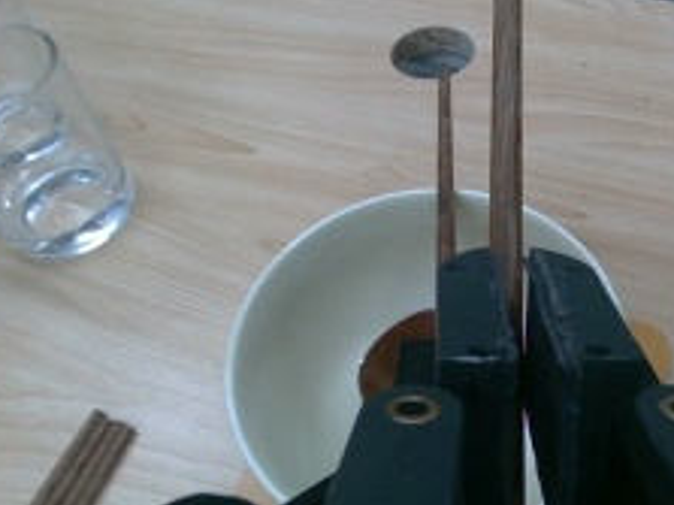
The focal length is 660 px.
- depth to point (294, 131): 37 cm
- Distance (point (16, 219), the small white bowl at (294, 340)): 16 cm
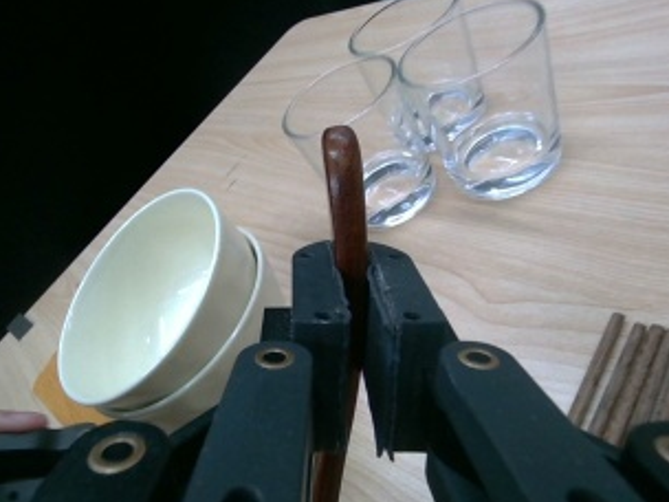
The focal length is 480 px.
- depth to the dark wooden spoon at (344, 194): 9 cm
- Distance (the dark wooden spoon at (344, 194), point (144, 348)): 23 cm
